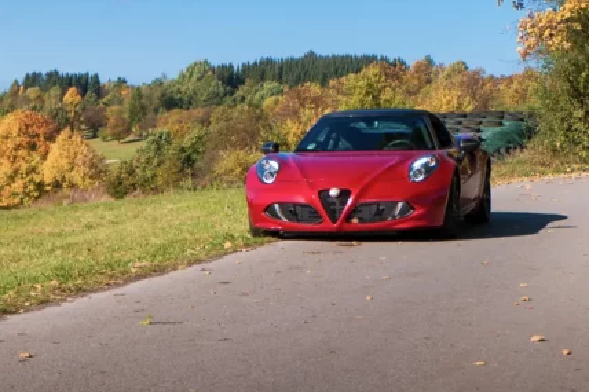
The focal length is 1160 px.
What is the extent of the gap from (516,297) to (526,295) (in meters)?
0.17

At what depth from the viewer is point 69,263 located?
1181 cm

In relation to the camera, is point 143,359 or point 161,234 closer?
point 143,359

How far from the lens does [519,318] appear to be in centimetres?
819

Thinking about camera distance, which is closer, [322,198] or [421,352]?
[421,352]

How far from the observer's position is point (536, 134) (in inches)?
1215

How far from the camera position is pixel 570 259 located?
11.6 meters

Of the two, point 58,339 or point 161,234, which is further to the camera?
point 161,234

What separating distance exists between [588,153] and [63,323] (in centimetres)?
2228

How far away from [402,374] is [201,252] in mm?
6240

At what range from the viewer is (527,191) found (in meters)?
21.6

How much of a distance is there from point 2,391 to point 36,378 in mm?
320

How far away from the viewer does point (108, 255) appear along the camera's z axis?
12924 millimetres

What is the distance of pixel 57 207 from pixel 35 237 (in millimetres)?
9077

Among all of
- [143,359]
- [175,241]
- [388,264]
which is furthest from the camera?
[175,241]

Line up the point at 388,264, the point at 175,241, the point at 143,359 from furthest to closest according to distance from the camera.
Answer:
1. the point at 175,241
2. the point at 388,264
3. the point at 143,359

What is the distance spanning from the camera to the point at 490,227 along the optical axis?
14816mm

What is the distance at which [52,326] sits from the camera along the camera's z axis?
26.4 feet

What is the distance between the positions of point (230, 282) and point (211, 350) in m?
3.02

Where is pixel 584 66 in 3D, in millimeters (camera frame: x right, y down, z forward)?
(7155, -3197, 28418)

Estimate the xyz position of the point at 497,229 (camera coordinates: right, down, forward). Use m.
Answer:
(2.57, 0.41, 14.65)

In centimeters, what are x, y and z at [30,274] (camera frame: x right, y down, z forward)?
(-247, 73, 1092)

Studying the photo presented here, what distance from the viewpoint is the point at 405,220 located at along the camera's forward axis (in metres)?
12.7
